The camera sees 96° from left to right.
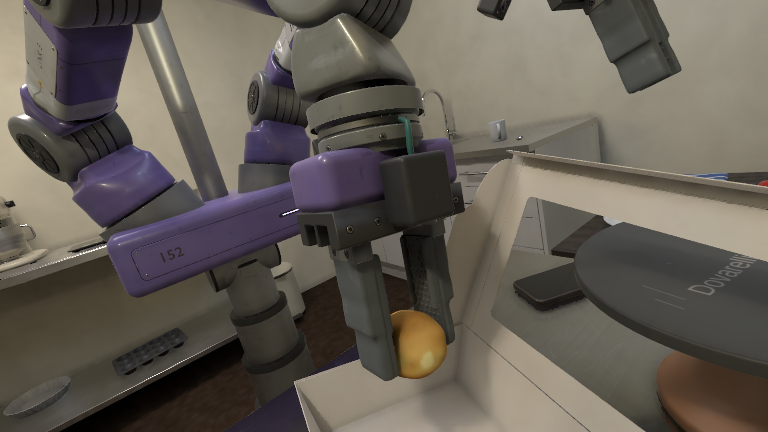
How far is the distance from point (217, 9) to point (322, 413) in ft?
9.138

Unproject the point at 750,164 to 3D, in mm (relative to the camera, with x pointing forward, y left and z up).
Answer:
(1337, -1419, 199)

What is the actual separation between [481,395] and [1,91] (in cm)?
263.7

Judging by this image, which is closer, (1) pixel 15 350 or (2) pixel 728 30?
(2) pixel 728 30

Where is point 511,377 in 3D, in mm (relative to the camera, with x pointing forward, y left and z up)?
(290, -107, -136)

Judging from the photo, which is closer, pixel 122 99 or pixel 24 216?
pixel 24 216

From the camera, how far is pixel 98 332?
205.5 centimetres

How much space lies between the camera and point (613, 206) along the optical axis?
23.6cm

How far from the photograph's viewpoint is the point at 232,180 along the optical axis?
2.449 meters

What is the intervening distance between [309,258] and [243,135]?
1.068 metres

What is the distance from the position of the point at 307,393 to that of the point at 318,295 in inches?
97.93

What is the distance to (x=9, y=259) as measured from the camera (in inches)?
61.76

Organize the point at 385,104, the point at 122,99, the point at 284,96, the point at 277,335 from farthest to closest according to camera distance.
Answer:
the point at 122,99
the point at 277,335
the point at 284,96
the point at 385,104

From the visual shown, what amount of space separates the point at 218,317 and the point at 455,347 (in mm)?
2284

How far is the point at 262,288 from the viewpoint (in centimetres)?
72.1

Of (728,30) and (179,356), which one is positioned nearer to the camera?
(728,30)

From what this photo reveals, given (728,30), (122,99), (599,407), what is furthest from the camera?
(122,99)

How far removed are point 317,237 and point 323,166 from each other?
0.139 ft

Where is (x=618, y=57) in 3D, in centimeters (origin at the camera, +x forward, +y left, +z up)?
(27.4, -18.6, 12.6)

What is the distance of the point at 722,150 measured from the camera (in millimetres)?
1385

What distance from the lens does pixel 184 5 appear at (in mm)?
2219

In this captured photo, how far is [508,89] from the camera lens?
1999 millimetres

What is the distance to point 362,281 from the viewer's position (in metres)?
0.190
